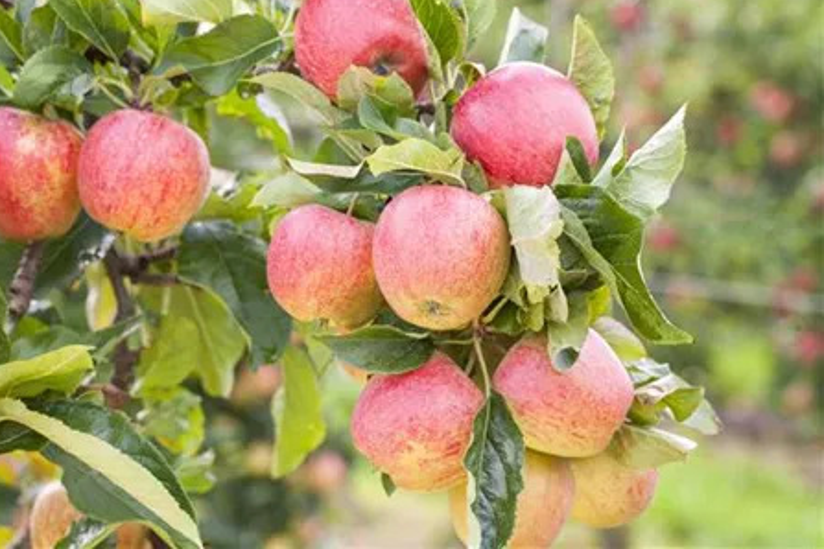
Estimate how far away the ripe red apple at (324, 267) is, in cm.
151.0
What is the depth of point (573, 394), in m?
1.49
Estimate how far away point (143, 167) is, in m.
1.60
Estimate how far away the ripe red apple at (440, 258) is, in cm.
145.5
